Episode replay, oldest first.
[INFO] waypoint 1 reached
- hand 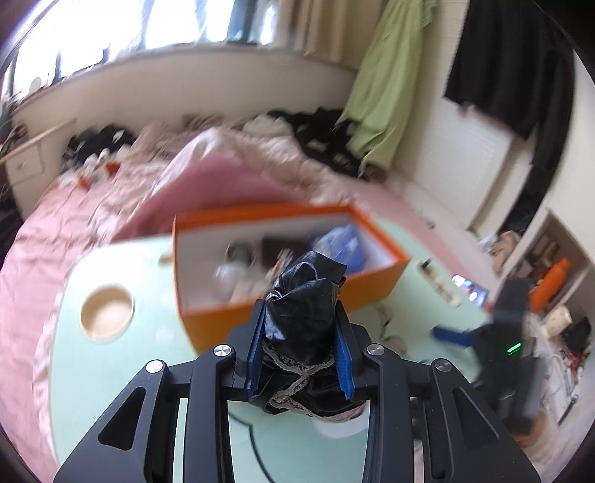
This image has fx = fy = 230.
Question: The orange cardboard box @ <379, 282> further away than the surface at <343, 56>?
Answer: No.

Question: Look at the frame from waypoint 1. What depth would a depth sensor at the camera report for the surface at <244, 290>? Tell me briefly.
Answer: Around 22.2cm.

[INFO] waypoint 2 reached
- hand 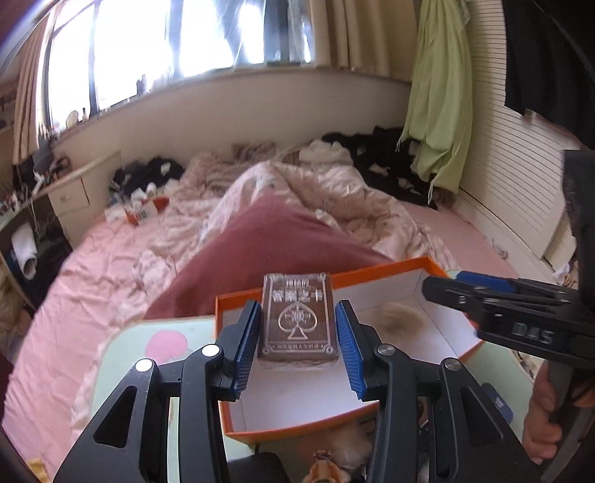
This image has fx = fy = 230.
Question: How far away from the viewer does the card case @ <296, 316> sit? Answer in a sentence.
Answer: That's 10.6cm.

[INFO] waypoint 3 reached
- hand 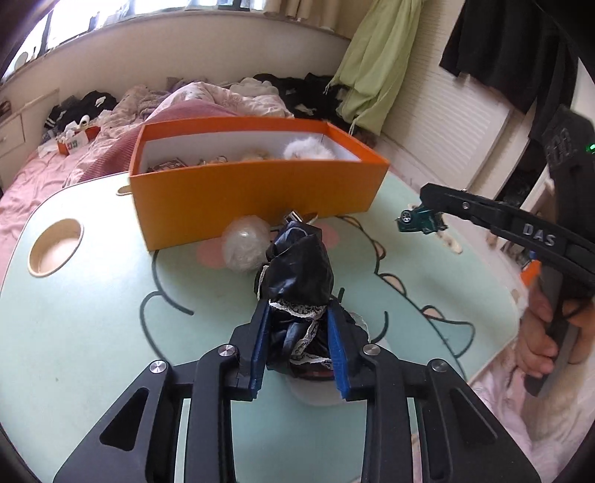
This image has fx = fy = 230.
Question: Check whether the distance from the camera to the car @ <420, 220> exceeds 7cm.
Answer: Yes.

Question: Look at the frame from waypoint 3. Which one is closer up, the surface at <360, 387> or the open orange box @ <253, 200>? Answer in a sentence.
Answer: The surface at <360, 387> sits closer.

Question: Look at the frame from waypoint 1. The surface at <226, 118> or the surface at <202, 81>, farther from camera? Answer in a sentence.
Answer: I think the surface at <226, 118>.

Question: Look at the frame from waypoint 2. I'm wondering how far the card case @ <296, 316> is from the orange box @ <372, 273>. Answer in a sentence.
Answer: I'd say 14.9cm.

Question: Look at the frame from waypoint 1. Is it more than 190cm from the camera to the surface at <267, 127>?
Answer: No.

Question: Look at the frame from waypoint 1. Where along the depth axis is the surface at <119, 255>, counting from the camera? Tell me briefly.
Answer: Close to 25.0cm.

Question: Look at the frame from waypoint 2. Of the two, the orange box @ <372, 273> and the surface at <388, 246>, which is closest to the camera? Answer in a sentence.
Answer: The orange box @ <372, 273> is the nearer one.

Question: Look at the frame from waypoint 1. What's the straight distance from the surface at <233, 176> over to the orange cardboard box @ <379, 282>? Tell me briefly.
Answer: Estimated: 29.2cm.

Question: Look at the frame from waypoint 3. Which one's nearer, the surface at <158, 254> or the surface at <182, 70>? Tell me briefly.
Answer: Closer: the surface at <158, 254>

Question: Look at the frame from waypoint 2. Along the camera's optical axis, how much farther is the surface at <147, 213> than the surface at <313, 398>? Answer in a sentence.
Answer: Depth difference is 68.1cm.

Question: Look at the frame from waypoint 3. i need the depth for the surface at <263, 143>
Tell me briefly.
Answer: Approximately 25.8cm.

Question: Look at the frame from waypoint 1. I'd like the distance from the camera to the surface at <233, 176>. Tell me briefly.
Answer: Looks like 37.4cm.

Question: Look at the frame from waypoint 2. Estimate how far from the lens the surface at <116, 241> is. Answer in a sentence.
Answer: That's 72.8cm.

